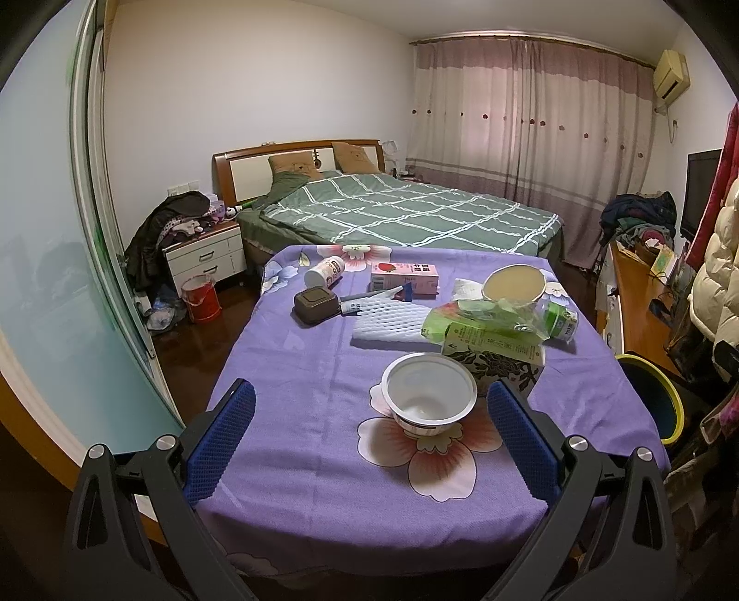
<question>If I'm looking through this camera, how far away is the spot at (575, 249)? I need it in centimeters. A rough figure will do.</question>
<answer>Approximately 237 cm.</answer>
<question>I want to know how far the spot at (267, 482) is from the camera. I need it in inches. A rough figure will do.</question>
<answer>Approximately 9 in.</answer>
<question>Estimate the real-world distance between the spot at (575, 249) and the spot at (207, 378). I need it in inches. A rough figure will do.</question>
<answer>Approximately 132 in.</answer>
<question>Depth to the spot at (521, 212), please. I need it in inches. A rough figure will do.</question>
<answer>Approximately 73 in.</answer>
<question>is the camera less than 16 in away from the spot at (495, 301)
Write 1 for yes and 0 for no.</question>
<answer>1</answer>
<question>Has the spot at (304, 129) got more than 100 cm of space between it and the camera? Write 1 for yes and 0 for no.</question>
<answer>1</answer>
